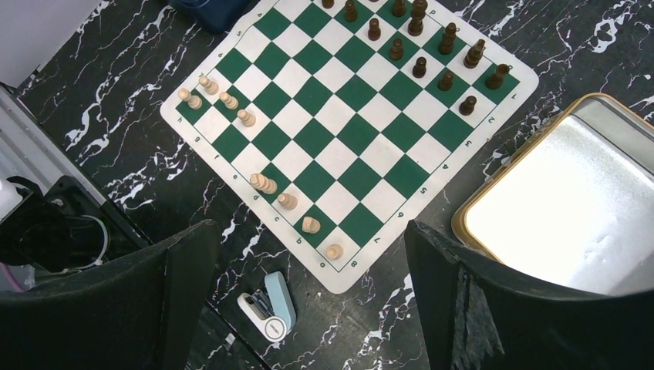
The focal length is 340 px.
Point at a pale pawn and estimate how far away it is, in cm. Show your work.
Position in the image: (193, 102)
Endpoints: (180, 89), (200, 107)
Span in the image = sqrt((200 - 180)**2 + (107 - 89)**2) = 27 px
Actual span ~ 3.2 cm
Distance from the camera = focal length * actual span / span in the image = 340 * 3.2 / 27 = 40.3 cm
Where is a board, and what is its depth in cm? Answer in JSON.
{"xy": [362, 139], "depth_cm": 38.9}
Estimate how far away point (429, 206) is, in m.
0.37
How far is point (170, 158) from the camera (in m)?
0.43
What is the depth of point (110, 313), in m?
0.07
